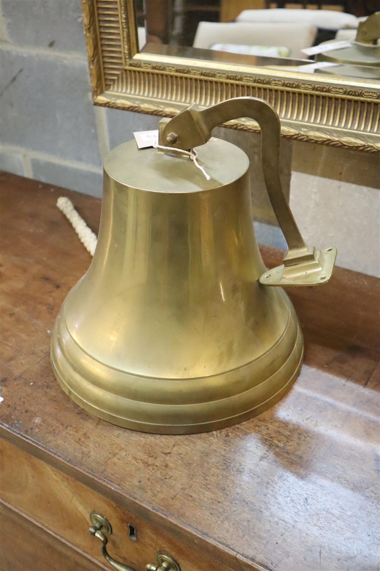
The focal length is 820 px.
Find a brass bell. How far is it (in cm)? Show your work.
Location: (186, 284)
Opposite edges: (154, 430), (226, 102)
Span in the image = √((226 − 154)² + (430 − 102)²) = 336 px
True span ≈ 37.0 cm
Distance from the camera = focal length × true span ÷ span in the image = 820 × 37.0 ÷ 336 = 90.3 cm
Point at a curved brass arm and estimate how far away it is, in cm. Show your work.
Location: (270, 128)
Opposite edges: (195, 104), (323, 282)
Span in the image = √((323 − 195)² + (282 − 104)²) = 219 px
True span ≈ 23.5 cm
Distance from the camera = focal length × true span ÷ span in the image = 820 × 23.5 ÷ 219 = 88.0 cm
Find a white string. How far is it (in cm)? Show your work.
Location: (189, 154)
Opposite edges: (153, 142), (210, 177)
Span in the image = √((210 − 153)² + (177 − 142)²) = 67 px
True span ≈ 7.3 cm
Distance from the camera = focal length × true span ÷ span in the image = 820 × 7.3 ÷ 67 = 89.3 cm
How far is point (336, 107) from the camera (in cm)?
105.1
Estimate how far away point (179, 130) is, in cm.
86.7
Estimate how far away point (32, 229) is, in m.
1.315
